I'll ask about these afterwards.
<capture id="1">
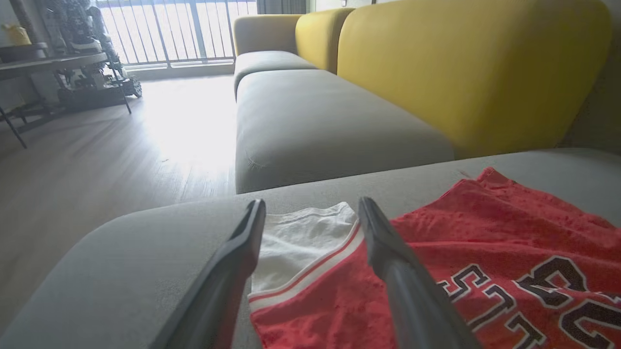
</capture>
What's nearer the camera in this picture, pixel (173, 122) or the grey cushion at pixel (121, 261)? the grey cushion at pixel (121, 261)
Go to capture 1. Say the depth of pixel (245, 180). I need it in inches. about 21.8 inches
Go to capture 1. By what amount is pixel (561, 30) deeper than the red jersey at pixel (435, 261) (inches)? about 9.3 inches
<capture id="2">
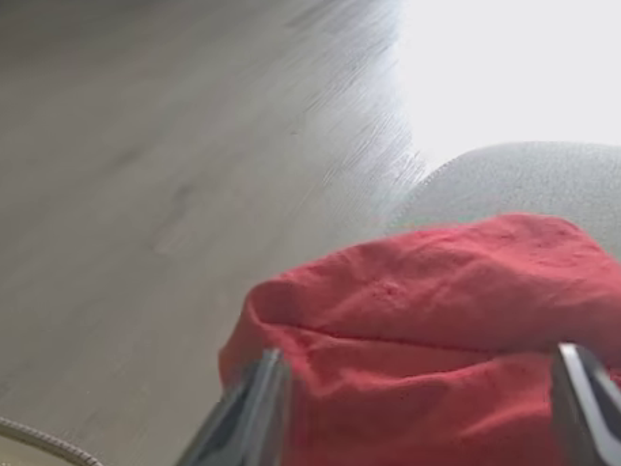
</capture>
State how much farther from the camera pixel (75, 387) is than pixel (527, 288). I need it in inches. about 23.8 inches
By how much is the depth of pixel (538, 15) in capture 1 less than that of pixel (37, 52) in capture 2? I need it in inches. 50.1 inches
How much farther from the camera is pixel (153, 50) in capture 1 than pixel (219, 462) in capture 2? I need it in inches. 119.8 inches
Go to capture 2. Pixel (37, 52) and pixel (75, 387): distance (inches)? about 46.0 inches
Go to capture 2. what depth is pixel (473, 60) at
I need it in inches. about 61.5 inches
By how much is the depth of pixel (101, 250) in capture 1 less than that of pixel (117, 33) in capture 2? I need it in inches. 60.0 inches
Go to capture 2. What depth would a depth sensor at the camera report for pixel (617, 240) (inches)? about 12.8 inches
